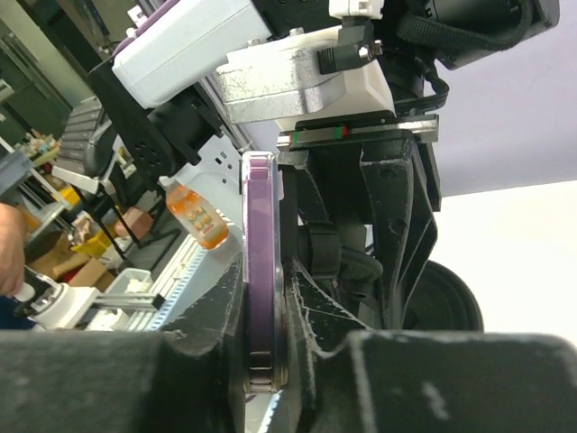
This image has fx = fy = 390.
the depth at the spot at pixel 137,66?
34.2 centimeters
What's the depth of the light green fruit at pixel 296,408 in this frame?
no light green fruit in view
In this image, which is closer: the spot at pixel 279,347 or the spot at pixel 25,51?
the spot at pixel 279,347
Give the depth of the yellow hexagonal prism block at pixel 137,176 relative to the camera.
not in the image
